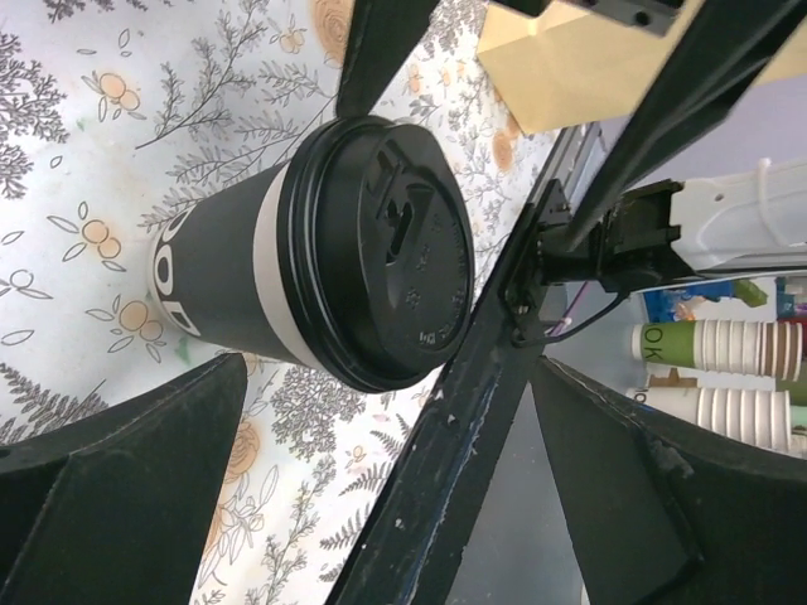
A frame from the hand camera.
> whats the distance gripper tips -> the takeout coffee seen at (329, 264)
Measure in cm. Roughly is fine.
4
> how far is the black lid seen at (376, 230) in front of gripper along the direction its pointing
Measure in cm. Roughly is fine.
2
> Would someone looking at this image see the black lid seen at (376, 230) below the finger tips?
no
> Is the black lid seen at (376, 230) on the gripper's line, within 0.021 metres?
no
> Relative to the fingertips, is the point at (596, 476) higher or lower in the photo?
lower
